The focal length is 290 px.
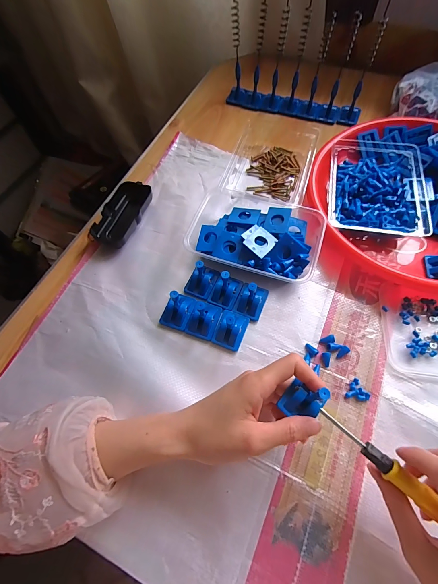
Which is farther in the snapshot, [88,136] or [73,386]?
[88,136]

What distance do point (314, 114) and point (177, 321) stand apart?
45.7cm

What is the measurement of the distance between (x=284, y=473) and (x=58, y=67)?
1133 millimetres

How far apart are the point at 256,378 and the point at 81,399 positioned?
17.2cm

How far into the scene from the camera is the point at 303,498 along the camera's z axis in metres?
0.269

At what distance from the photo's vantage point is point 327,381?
1.033 ft

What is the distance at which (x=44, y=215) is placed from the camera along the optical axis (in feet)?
3.480

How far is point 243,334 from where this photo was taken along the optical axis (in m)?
0.343

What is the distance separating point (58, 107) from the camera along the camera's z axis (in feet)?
3.143

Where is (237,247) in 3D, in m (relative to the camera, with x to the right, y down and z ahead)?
(0.023, -0.057, 0.366)

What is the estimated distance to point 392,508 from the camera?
0.741 feet

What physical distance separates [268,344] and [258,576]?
206 mm

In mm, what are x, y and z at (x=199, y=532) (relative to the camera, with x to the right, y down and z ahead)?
(-18, 221, 262)

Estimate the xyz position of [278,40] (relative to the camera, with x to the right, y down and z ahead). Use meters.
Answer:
(0.095, -0.404, 0.458)

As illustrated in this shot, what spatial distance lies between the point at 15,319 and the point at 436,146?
2.135ft

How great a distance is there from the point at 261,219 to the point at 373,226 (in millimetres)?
144

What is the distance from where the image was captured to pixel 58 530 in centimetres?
21.9

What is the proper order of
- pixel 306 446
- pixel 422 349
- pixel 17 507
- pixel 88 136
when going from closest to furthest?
1. pixel 17 507
2. pixel 306 446
3. pixel 422 349
4. pixel 88 136

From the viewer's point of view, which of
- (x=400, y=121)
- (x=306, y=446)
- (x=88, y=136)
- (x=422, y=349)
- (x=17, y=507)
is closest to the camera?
(x=17, y=507)

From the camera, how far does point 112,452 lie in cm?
24.4

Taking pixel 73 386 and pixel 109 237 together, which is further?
pixel 109 237

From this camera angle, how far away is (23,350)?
35.3 centimetres

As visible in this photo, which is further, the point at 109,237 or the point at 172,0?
the point at 172,0
